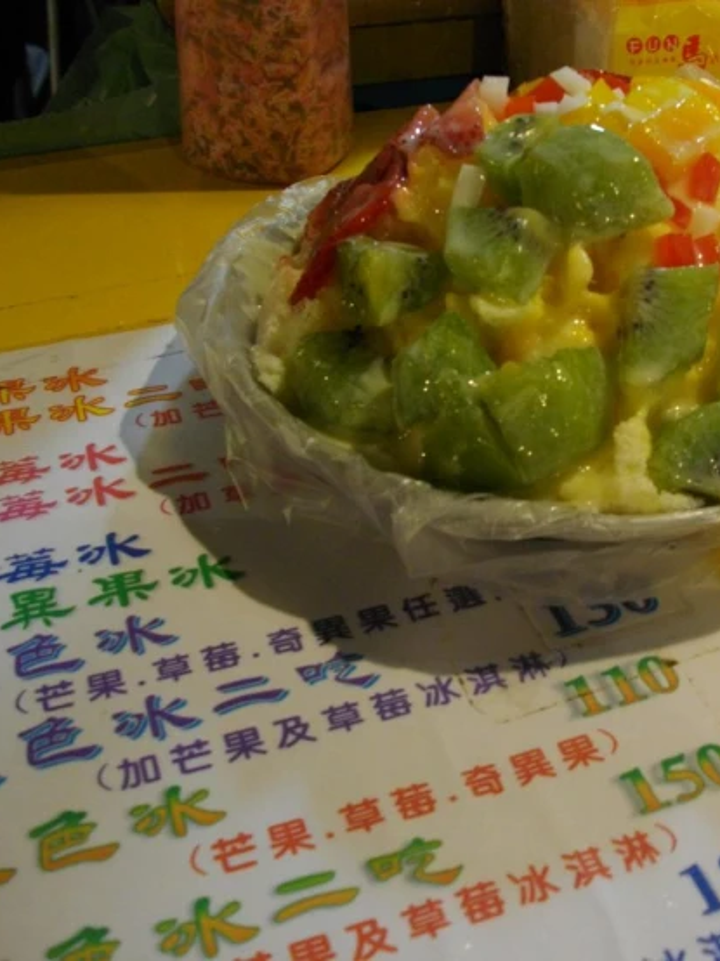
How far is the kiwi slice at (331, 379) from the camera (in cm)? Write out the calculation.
Edges: (281, 387), (391, 387)
True span ≈ 2.6 cm
Apparent span = 391 − 281 = 110 px
Focal length ≈ 1090 px
Distance = focal length × true span / apparent span = 1090 × 2.6 / 110 = 25.8 cm
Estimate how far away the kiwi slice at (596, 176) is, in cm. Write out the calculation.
Edges: (521, 200), (670, 201)
True span ≈ 3.5 cm
Apparent span = √((670 − 521)² + (201 − 200)²) = 149 px
Distance = focal length × true span / apparent span = 1090 × 3.5 / 149 = 25.6 cm
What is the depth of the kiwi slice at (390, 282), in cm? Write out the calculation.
Edges: (337, 277), (443, 277)
True span ≈ 2.5 cm
Apparent span = 443 − 337 = 106 px
Distance = focal length × true span / apparent span = 1090 × 2.5 / 106 = 25.7 cm
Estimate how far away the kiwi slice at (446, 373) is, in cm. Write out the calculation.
Edges: (393, 411), (480, 339)
True span ≈ 2.6 cm
Apparent span = √((480 − 393)² + (411 − 339)²) = 113 px
Distance = focal length × true span / apparent span = 1090 × 2.6 / 113 = 25.1 cm
